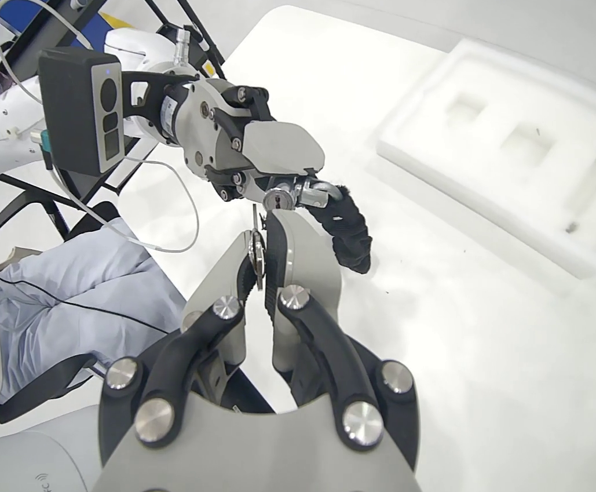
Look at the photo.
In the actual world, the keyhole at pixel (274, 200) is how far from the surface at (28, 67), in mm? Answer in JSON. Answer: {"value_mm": 1014}
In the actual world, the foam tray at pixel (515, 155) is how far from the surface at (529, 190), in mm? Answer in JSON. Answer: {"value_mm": 50}
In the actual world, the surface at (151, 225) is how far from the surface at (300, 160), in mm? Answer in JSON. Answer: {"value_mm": 471}
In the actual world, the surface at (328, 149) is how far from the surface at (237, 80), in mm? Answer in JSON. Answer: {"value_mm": 276}
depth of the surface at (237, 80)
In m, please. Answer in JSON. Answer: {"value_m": 0.556}
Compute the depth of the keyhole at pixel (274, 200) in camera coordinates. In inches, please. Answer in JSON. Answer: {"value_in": 6.5}
